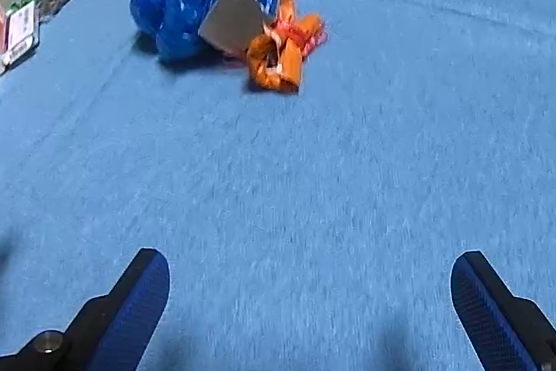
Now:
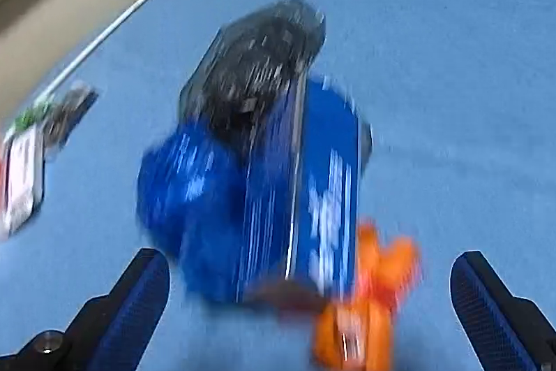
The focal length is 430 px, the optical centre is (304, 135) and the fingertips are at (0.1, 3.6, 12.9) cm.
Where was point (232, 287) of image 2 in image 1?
[195, 34]
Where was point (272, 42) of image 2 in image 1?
out of view
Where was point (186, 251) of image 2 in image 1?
[165, 19]
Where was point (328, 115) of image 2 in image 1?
out of view
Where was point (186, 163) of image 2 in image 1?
out of view
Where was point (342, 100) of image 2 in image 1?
out of view
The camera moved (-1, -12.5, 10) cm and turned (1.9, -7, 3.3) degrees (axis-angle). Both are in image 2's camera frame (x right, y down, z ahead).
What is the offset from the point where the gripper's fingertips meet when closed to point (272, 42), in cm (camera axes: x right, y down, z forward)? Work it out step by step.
In image 1: out of view, so can't triangulate
Estimated depth: about 23.7 cm
Right of the camera = (x - centre x) * depth / focal length = (272 - 304) * 23.7 / 430 = -1.8 cm
Down from the camera = (y - centre y) * depth / focal length = (42 - 135) * 23.7 / 430 = -5.1 cm
Offset = (right, down, depth) - fingertips = (-1.8, -5.1, 23.7) - (0.1, 3.6, 12.9) = (-1.9, -8.7, 10.8) cm
Between the fingers? no
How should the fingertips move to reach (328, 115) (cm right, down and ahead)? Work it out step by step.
In image 1: out of view, so can't triangulate
Estimated depth: about 17.8 cm
Right of the camera = (x - centre x) * depth / focal length = (328 - 304) * 17.8 / 430 = 1.0 cm
Down from the camera = (y - centre y) * depth / focal length = (115 - 135) * 17.8 / 430 = -0.8 cm
Offset = (right, down, depth) - fingertips = (1.0, -0.8, 17.8) - (0.1, 3.6, 12.9) = (0.9, -4.4, 4.9) cm
Between the fingers? no
